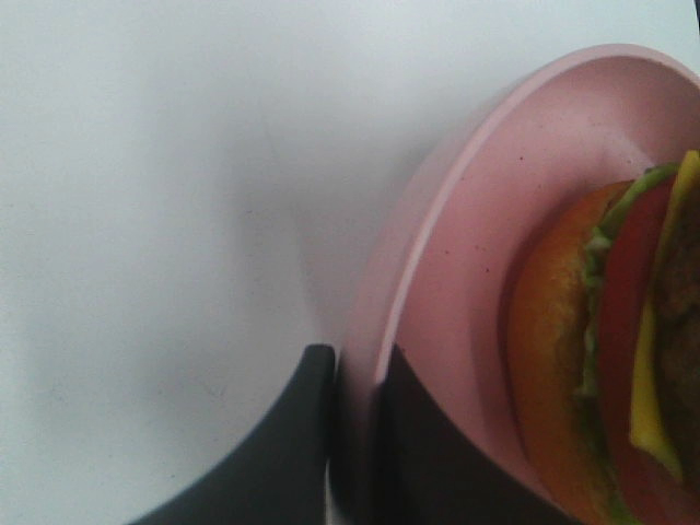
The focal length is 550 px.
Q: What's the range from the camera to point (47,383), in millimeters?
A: approximately 163 mm
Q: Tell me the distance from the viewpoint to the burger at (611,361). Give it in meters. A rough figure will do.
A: approximately 0.14 m
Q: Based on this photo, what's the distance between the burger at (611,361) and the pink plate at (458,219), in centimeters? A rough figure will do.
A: approximately 5 cm
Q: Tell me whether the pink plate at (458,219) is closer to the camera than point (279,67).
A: yes
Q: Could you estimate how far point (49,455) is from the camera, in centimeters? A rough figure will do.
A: approximately 16 cm
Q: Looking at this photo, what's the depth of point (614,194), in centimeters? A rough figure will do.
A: approximately 16 cm
